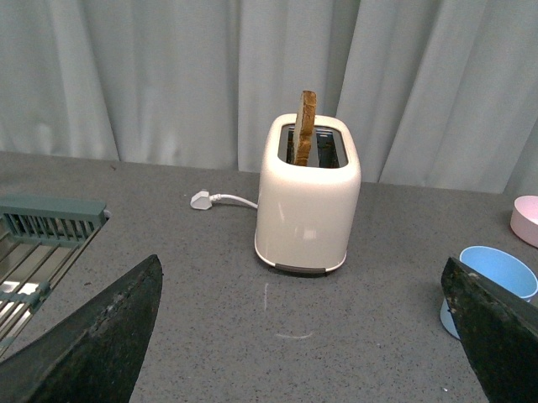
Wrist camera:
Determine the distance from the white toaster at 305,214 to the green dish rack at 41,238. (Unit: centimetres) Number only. 48.8
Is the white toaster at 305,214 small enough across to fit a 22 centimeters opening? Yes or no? Yes
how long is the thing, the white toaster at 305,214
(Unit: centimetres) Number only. 24.2
